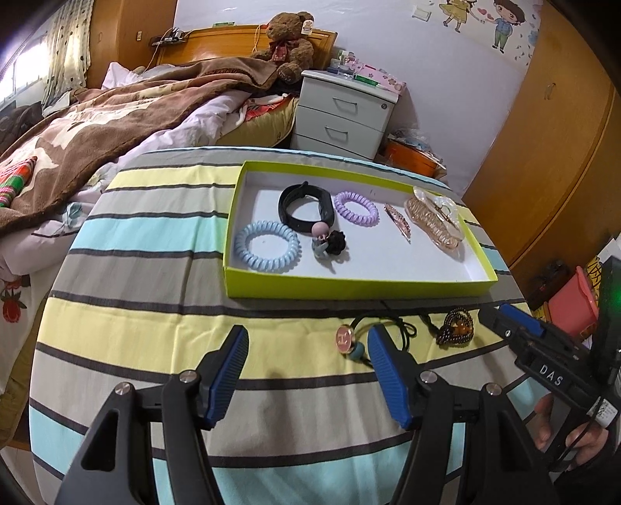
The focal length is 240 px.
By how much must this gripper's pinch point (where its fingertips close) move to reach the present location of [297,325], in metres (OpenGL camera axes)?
(-0.007, -0.007, -0.039)

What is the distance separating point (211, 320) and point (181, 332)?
0.078 feet

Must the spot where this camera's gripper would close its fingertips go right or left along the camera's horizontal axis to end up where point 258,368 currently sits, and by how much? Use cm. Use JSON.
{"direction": "left", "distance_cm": 3.2}

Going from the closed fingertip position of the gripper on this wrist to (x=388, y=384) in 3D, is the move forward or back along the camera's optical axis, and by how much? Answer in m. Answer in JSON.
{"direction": "back", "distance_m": 0.047}

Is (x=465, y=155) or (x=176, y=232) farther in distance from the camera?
(x=465, y=155)

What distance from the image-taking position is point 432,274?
23.2 centimetres

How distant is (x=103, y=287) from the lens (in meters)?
0.146

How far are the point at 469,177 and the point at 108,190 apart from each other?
165.4 cm

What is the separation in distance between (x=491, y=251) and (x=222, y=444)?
1.374ft

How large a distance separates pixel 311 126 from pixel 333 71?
350 millimetres

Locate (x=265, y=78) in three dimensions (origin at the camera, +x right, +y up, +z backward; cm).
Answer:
(-18.5, 84.4, -81.0)

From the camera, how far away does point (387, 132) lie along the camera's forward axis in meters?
1.141

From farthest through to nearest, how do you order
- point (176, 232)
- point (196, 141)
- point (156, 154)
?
point (196, 141) → point (156, 154) → point (176, 232)

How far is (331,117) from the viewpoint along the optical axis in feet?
2.808

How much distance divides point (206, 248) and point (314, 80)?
93.4 cm

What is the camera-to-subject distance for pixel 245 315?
165 mm

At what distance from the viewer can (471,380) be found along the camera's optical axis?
0.532ft

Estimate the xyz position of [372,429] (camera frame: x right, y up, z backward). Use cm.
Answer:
(4.4, -10.9, -13.0)

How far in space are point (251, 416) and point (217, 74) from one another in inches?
45.76

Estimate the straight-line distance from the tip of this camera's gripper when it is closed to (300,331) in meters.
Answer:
0.038

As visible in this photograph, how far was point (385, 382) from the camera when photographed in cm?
8.6

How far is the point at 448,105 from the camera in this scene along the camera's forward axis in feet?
3.069

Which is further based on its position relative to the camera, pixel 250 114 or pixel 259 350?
pixel 250 114

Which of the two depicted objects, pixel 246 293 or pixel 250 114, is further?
pixel 250 114

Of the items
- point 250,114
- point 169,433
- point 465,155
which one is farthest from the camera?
point 465,155

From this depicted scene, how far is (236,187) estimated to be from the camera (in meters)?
0.203

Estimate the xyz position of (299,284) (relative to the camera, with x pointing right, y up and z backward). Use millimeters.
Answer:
(-5, -12, -162)
